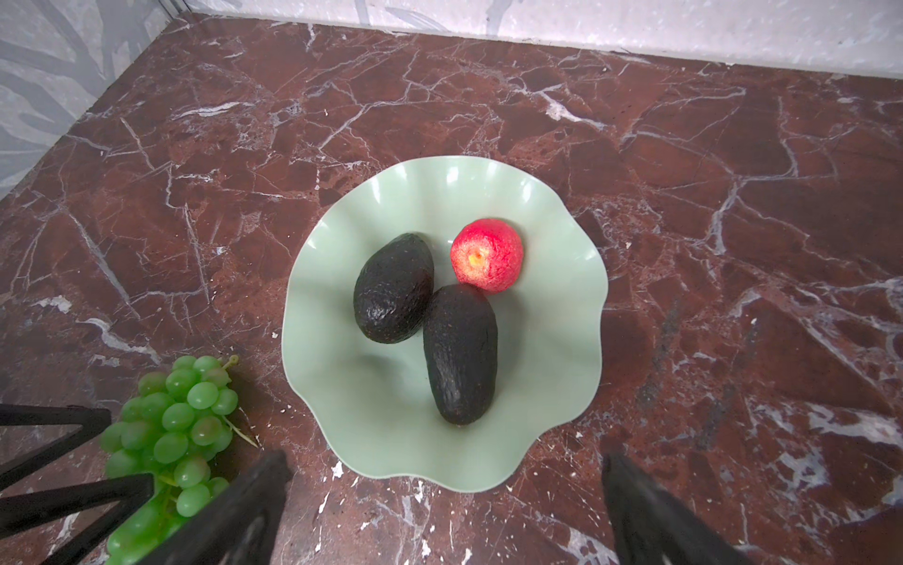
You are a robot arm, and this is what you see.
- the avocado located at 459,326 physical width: 4.9 cm
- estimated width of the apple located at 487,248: 5.4 cm
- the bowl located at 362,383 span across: 21.2 cm
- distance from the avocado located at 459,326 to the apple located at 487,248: 5.9 cm
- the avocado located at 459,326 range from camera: 21.8 cm
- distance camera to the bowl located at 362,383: 23.8 cm
